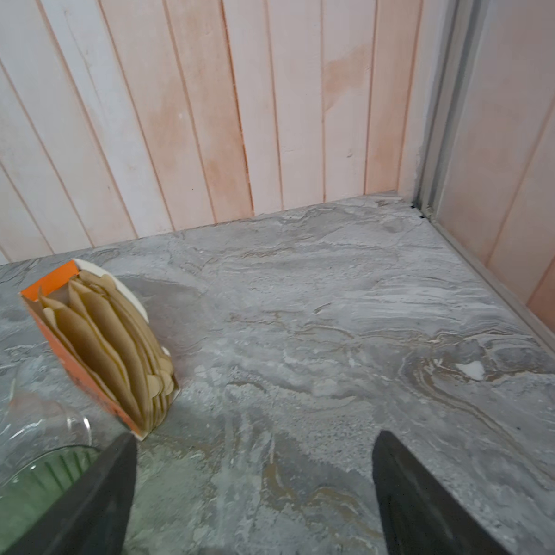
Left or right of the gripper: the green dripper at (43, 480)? left
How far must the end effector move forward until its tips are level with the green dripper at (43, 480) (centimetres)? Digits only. 5.9
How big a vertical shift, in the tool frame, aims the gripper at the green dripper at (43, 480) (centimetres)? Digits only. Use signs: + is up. -11.0
